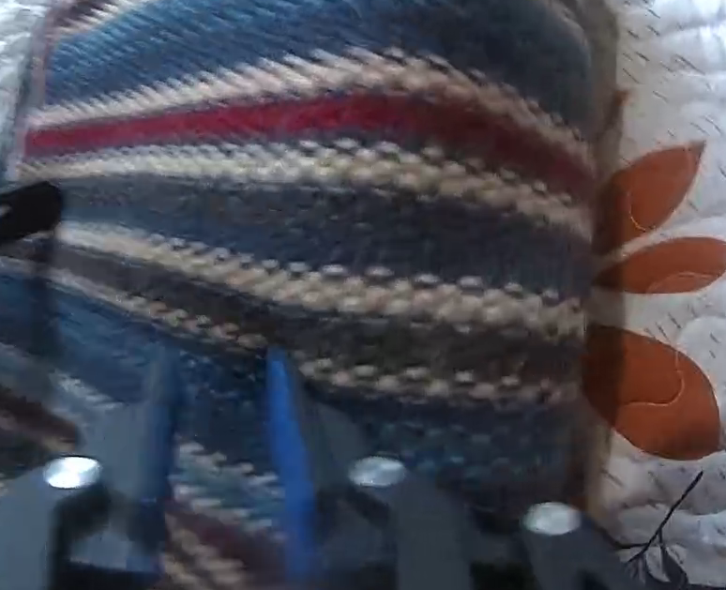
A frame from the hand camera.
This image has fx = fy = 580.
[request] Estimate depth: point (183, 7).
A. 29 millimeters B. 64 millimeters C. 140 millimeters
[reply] C. 140 millimeters
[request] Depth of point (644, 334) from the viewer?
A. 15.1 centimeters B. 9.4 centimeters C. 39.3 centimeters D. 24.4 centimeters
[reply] A. 15.1 centimeters
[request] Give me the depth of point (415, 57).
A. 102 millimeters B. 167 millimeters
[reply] A. 102 millimeters
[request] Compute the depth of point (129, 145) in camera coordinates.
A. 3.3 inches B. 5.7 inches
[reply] B. 5.7 inches
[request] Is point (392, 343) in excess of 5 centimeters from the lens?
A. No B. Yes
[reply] B. Yes
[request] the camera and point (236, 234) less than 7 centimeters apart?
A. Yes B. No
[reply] B. No
